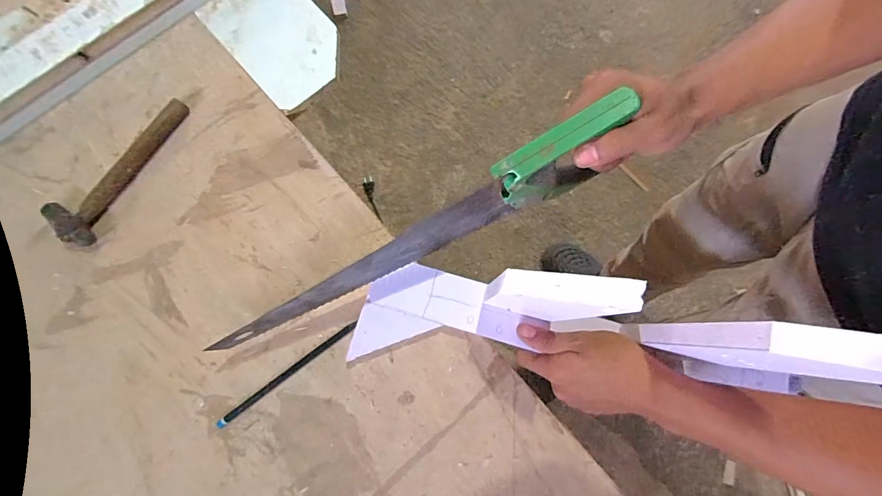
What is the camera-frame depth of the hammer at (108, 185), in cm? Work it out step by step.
Opposite edges: (50, 226), (190, 110)
Real span parallel to the image plane ~ 19.9 cm
Span in pixels = sqrt((190 - 50)**2 + (226 - 110)**2) = 182 px
Focal length ~ 410 px
Depth = focal length * real span / span in pixels = 410 * 19.9 / 182 = 44.8 cm
